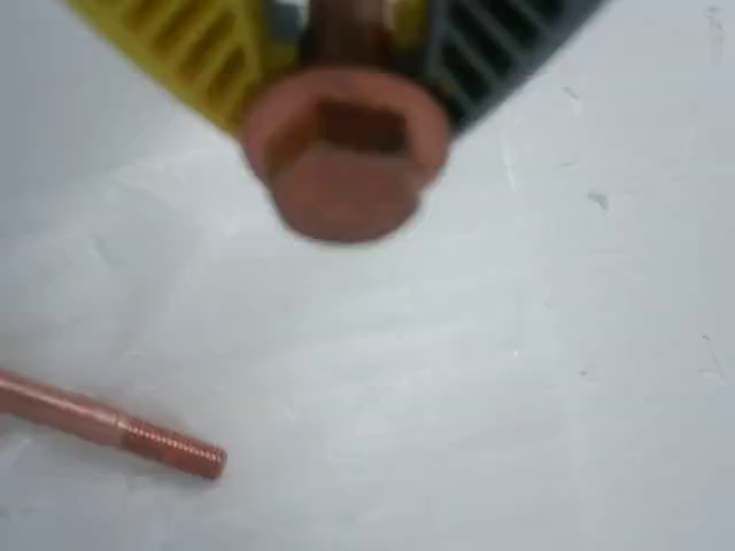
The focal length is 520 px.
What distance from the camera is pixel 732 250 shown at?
24.8 centimetres

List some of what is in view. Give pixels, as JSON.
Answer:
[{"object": "held bolt", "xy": [345, 155]}]

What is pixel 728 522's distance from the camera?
25.5 centimetres
